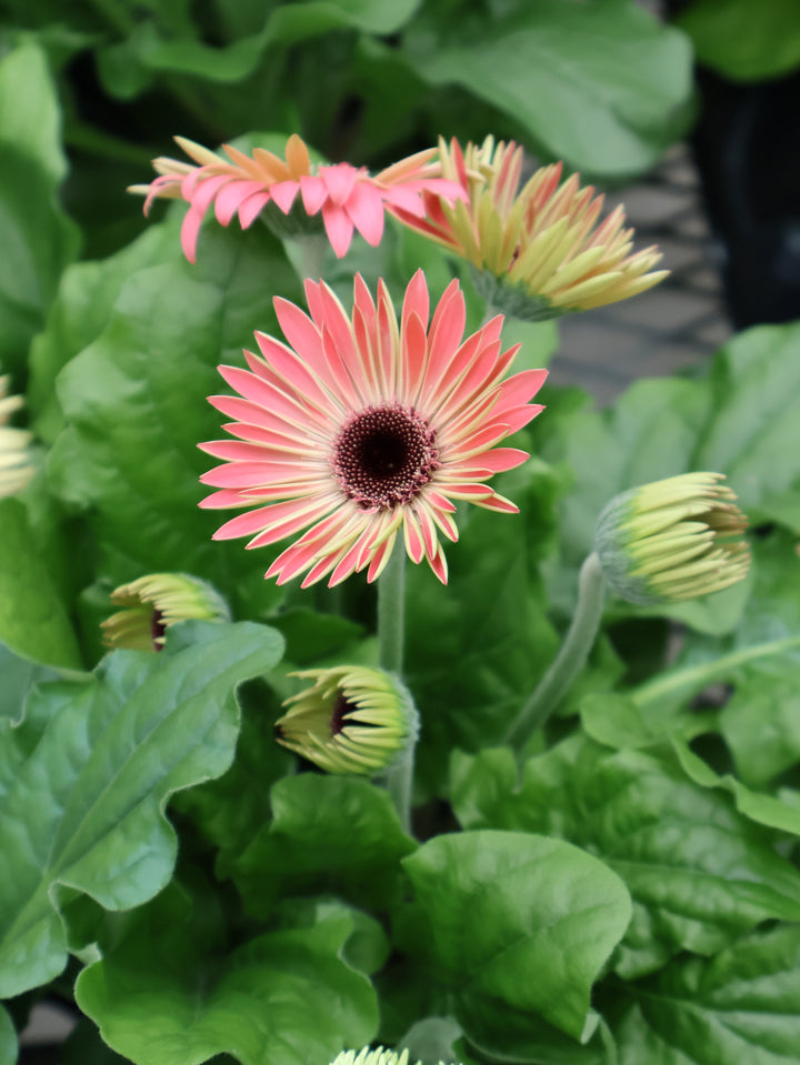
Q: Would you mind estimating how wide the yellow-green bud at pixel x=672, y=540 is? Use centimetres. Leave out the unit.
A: 2.9
